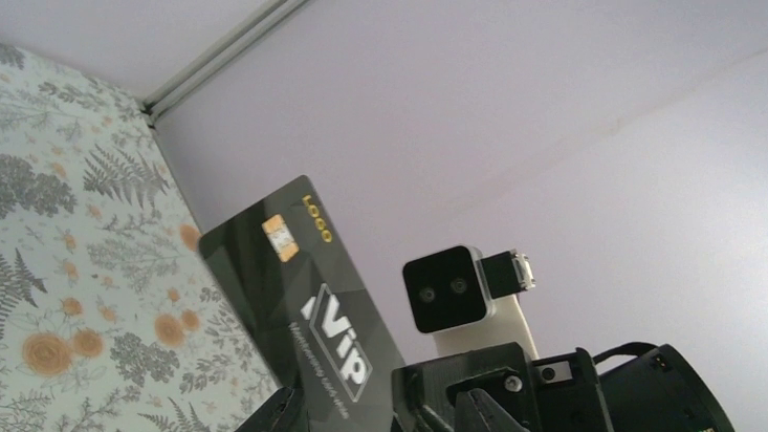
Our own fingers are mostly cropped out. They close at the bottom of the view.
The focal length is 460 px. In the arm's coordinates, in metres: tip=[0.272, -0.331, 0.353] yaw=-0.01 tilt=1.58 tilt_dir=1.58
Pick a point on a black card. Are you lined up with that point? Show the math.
Black card: pixel (276, 254)
Where the gripper would land if lowered straight down: below the picture
Gap right in the picture ≈ -0.034 m
Gap up in the picture ≈ 0.029 m
Picture right, in the arm's axes = (cos(yaw), sin(yaw)) = (cos(-0.01), sin(-0.01)) = (1.000, -0.010)
Picture up, in the arm's axes = (-sin(yaw), cos(yaw)) = (0.010, 1.000)
Move = gap right × picture right + gap up × picture up = -0.034 × (1.000, -0.010) + 0.029 × (0.010, 1.000) = (-0.034, 0.029) m
Target = tip + move = (0.272, -0.331) + (-0.034, 0.029) = (0.238, -0.302) m
Length of the move = √((-0.034)² + 0.029²) = 0.045 m
Lined up (within 0.02 m)? 0.045 ≥ 0.02, so no
